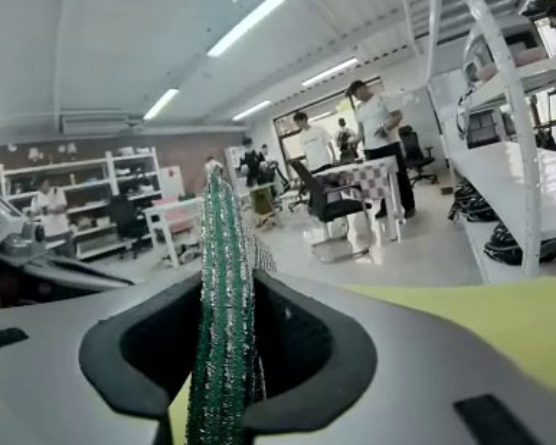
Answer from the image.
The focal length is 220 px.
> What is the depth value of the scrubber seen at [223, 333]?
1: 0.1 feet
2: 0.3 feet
2: 0.3 feet
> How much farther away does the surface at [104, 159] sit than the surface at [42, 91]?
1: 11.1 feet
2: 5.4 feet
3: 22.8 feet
2: 5.4 feet
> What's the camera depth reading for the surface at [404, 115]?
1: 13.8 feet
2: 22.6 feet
1: 13.8 feet
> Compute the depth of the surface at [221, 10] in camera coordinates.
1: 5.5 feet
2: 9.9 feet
1: 5.5 feet
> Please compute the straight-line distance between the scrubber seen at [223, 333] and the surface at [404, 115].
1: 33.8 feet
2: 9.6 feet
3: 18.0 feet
3: 18.0 feet
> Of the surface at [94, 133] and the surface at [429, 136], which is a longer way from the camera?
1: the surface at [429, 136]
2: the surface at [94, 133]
1: the surface at [429, 136]
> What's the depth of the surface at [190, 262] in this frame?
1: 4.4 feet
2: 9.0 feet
2: 9.0 feet
